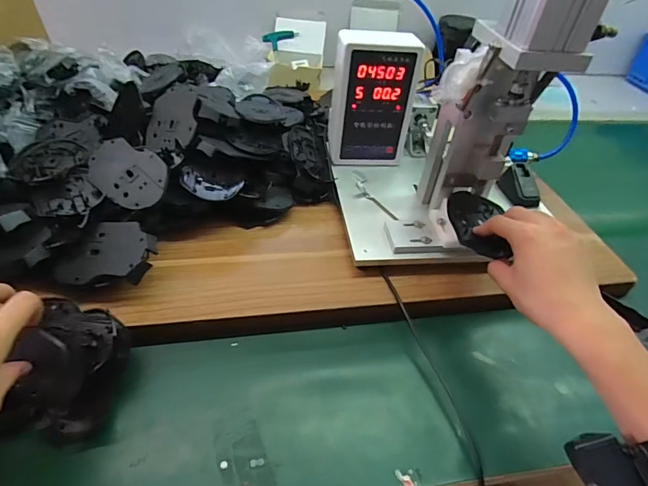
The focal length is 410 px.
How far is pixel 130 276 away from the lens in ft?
1.373

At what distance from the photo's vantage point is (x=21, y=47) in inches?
26.27

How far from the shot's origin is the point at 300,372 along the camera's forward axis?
43.3cm

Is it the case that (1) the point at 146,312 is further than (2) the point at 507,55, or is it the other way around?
(1) the point at 146,312

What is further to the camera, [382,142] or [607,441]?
[382,142]

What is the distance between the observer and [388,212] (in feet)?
1.798

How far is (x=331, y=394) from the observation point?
41.4 cm

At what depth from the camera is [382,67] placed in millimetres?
538

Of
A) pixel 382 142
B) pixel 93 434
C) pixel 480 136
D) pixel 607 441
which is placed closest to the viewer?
pixel 607 441

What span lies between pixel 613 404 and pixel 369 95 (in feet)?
1.439

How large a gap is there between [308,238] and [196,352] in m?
0.200

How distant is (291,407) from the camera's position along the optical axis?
40.1 cm

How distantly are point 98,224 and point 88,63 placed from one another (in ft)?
1.121

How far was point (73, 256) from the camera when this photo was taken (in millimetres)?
437

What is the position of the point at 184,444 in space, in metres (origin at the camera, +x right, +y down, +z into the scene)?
(-0.126, 0.182, 0.370)

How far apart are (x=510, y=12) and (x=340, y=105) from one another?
0.247 metres

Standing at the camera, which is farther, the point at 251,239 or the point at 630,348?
the point at 251,239

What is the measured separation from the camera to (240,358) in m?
0.433

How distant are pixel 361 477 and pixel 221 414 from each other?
14.1cm

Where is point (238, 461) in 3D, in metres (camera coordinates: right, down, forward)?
(-0.075, 0.192, 0.361)

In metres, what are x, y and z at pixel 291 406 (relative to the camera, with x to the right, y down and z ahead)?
(-0.032, 0.160, 0.402)

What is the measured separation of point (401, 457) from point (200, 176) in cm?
39.2

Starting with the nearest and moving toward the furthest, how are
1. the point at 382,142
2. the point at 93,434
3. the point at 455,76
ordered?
1. the point at 93,434
2. the point at 455,76
3. the point at 382,142
